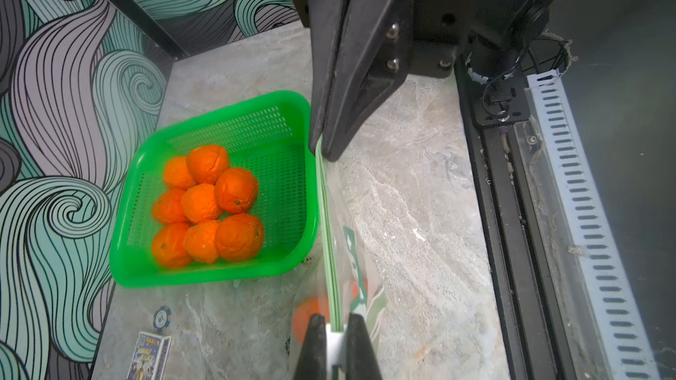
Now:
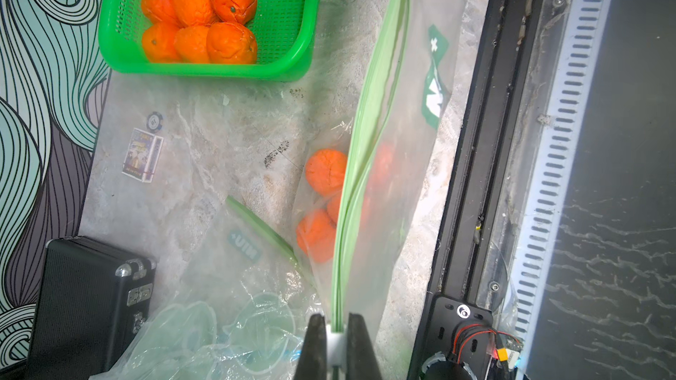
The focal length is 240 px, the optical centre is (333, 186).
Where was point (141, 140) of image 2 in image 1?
[147, 346]
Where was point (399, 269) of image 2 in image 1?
out of view
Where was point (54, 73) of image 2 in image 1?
[61, 289]
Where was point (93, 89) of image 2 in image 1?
[99, 291]
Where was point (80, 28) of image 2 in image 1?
[93, 237]
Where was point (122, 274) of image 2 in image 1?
out of view
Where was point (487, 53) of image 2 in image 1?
[486, 192]
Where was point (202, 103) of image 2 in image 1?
[211, 289]
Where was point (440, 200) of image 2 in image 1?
[502, 366]
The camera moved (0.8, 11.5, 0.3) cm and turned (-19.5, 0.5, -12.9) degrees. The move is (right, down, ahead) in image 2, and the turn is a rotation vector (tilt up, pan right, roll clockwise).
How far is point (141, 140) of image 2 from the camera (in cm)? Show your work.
Same point in image 1: (147, 346)
Lens distortion: small, but non-square pixels can throw off triangulation
Depth by eye: about 48.9 cm
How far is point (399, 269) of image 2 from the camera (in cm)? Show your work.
Same point in image 1: out of view, so can't triangulate
Depth by eye: about 34.8 cm
